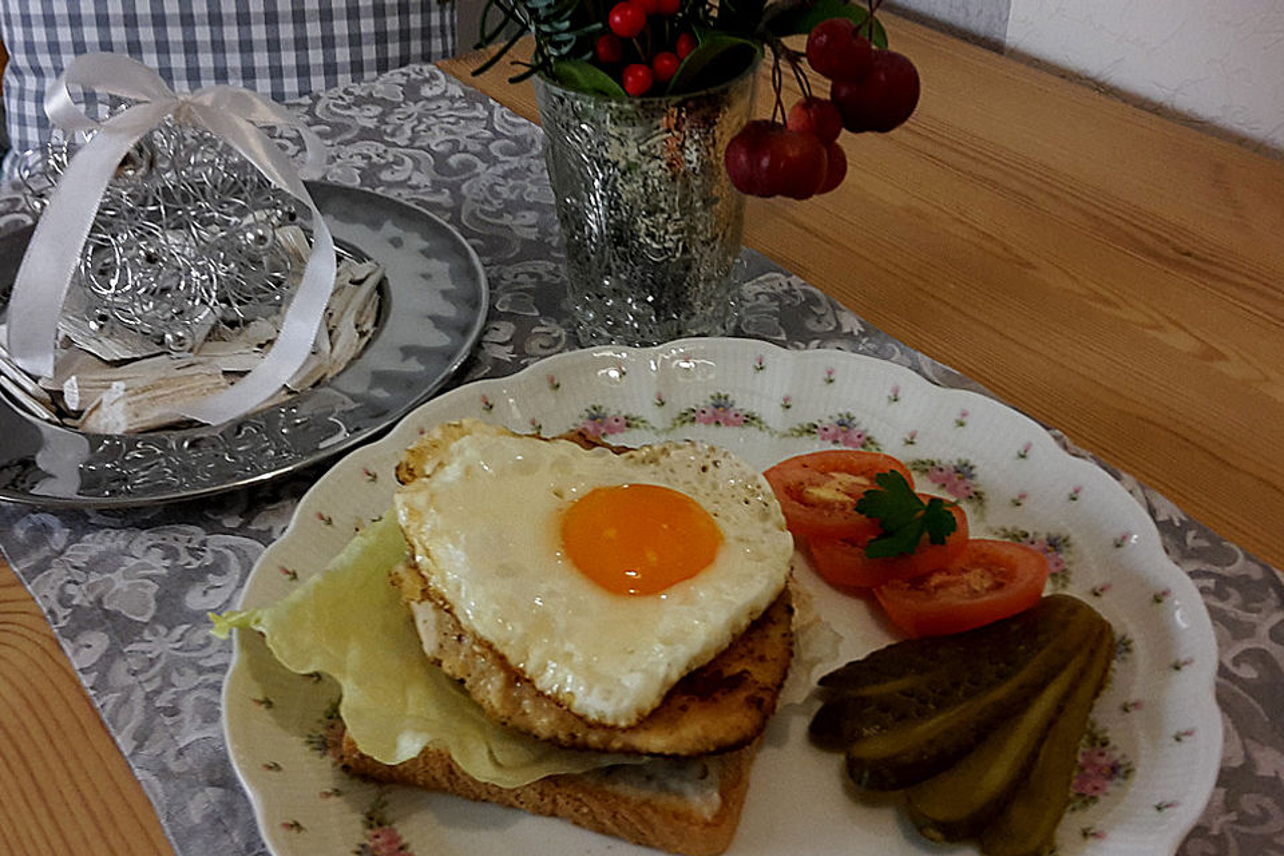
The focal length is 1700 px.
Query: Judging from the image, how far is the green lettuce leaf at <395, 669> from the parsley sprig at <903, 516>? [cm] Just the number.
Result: 15.2
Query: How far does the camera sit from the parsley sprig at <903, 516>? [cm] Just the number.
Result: 49.5
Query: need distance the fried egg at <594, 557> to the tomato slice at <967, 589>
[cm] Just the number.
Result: 10.9
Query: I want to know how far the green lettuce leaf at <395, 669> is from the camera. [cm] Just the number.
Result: 47.3
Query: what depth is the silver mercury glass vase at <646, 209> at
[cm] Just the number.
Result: 57.1
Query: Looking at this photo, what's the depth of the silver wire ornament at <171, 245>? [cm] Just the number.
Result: 59.7
